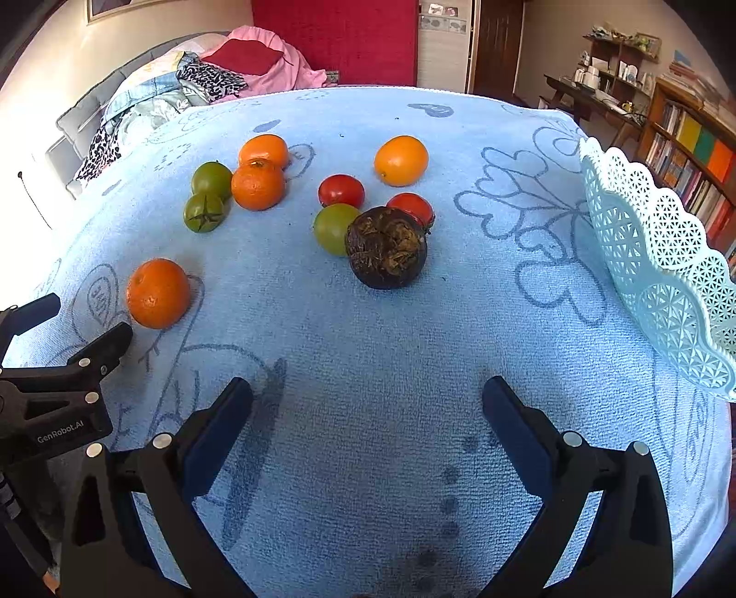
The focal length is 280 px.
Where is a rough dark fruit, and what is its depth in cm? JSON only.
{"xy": [384, 241], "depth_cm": 11.9}
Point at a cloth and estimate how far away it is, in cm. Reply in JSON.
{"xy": [366, 474], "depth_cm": 9.1}
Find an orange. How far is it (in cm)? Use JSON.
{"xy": [157, 296], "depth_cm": 11.1}
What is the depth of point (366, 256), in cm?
12.0
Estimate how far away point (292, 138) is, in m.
0.253
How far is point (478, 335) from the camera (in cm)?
12.1
